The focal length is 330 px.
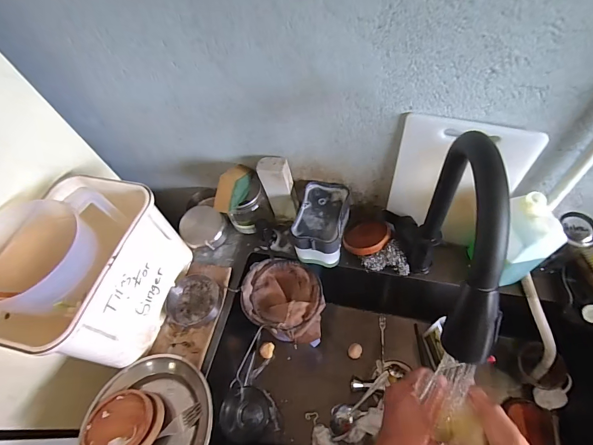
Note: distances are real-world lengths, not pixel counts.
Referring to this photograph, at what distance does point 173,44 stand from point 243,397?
2.327 feet

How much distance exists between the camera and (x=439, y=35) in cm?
37.9

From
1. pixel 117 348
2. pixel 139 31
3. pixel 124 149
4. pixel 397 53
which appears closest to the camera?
pixel 397 53

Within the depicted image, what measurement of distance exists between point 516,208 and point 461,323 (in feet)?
0.885

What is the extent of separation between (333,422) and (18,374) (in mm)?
598

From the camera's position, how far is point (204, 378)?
574 millimetres

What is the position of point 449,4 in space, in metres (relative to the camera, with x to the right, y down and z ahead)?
(0.167, -0.236, 0.351)

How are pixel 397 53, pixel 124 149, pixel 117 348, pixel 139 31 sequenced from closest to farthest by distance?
pixel 397 53, pixel 139 31, pixel 117 348, pixel 124 149

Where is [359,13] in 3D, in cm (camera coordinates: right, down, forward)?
(7.4, -24.3, 38.5)

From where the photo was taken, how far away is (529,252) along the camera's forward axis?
485mm

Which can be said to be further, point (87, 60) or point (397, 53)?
point (87, 60)

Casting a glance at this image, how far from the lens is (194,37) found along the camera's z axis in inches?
18.53

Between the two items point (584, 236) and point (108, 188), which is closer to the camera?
point (584, 236)

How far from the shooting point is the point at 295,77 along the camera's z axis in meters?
0.483

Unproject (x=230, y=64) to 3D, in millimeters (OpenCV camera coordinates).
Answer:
(-93, -228, 495)

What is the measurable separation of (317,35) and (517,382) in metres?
0.847

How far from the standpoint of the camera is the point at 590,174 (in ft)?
1.620

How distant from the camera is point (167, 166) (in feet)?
2.558

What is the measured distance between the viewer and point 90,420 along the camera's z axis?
1.858ft

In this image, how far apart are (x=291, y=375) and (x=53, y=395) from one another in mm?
554

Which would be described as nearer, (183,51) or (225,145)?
(183,51)

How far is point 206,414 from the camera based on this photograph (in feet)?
1.777

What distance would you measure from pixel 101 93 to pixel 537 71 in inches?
27.03
